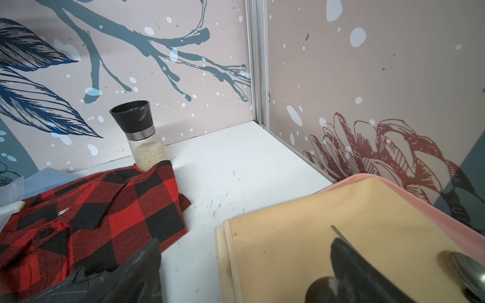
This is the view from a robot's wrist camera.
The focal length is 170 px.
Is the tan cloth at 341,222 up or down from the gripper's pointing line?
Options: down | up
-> down
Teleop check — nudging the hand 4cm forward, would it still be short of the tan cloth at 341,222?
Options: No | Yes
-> Yes
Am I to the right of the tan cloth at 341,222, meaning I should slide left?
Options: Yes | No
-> No
